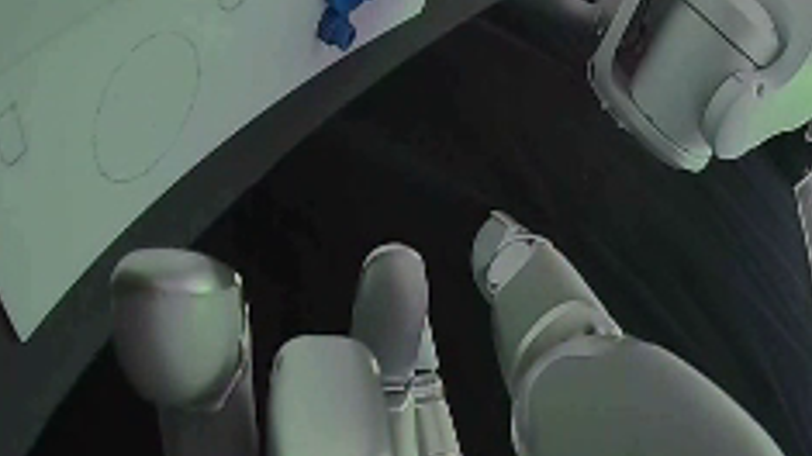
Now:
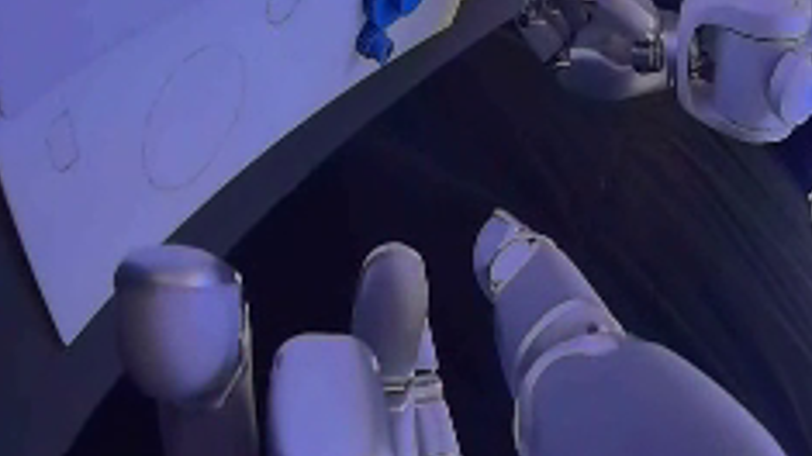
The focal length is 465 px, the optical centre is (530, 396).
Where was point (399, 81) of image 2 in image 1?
[367, 69]
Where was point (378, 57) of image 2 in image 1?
[340, 43]
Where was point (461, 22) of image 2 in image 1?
[432, 10]
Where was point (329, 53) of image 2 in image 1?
[288, 40]
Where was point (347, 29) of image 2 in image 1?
[306, 15]
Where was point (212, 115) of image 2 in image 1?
[164, 105]
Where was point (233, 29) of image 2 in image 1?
[181, 16]
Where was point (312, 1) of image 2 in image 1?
out of view
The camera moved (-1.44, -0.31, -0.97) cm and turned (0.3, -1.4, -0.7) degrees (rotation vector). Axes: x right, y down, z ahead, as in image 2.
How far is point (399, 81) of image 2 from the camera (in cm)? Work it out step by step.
In image 1: (367, 69)
Lens distortion: too large to triangulate
Depth by eye ≈ 38.9 cm
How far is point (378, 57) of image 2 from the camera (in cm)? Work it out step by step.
In image 1: (340, 43)
Lens distortion: too large to triangulate
Depth by eye ≈ 26.8 cm
